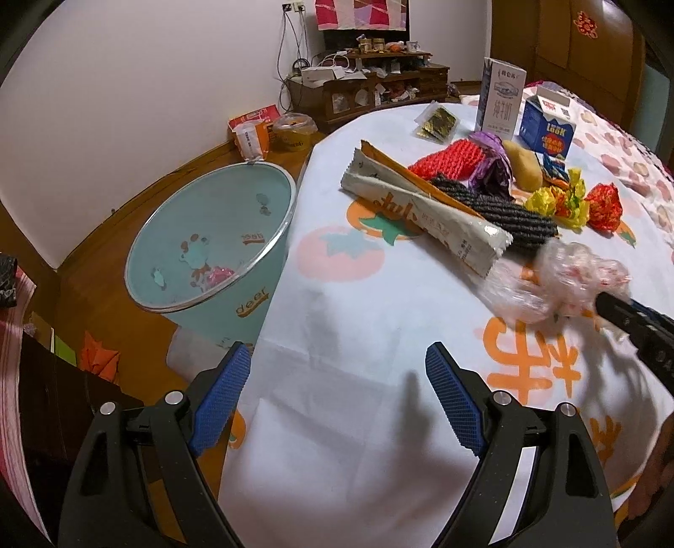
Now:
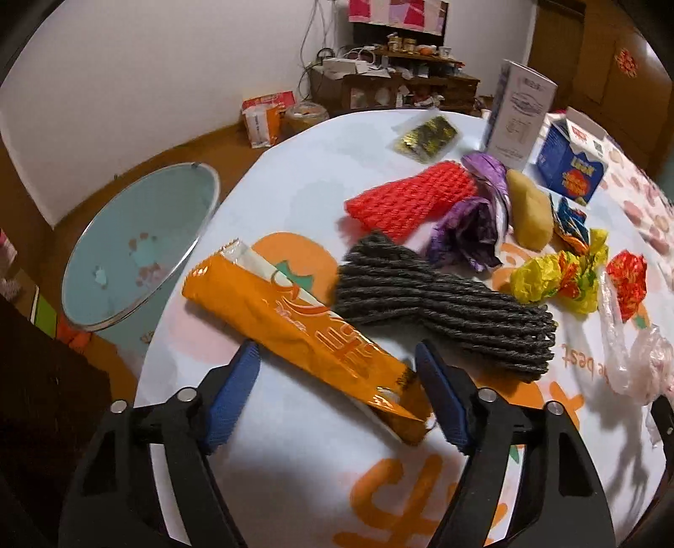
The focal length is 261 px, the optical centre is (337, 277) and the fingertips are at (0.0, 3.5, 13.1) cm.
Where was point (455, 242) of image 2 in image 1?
[484, 187]
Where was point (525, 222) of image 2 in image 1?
[522, 173]
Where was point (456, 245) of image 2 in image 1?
[485, 189]
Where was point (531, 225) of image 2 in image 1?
[527, 174]
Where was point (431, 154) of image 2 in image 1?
[444, 137]
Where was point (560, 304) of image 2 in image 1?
[560, 223]
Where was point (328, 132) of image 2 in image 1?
[361, 128]
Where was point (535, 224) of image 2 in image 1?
[529, 173]
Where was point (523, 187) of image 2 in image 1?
[516, 150]
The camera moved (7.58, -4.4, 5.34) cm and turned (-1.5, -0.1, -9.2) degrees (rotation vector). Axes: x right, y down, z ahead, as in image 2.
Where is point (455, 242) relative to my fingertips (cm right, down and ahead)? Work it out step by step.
Match in image 1: (484, 187)
Lens distortion: too large to triangulate
Estimated depth: about 15.0 cm
Right of the camera: about 7.4 cm
Down from the camera: about -2.2 cm
From the fingertips = (right, down, depth) - fingertips = (7.4, -2.2, 15.0) - (0.0, 3.5, 13.1) = (7.4, -5.7, 1.9) cm
Between the fingers? no
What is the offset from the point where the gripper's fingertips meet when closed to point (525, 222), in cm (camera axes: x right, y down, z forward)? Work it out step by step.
Match in image 1: (522, 173)
Lens distortion: too large to triangulate
Estimated depth: about 16.3 cm
Right of the camera: about 14.9 cm
Down from the camera: about -4.3 cm
From the fingertips = (right, down, depth) - fingertips = (14.9, -4.3, 16.3) - (0.0, 3.5, 13.1) = (14.9, -7.8, 3.2) cm
Between the fingers? no
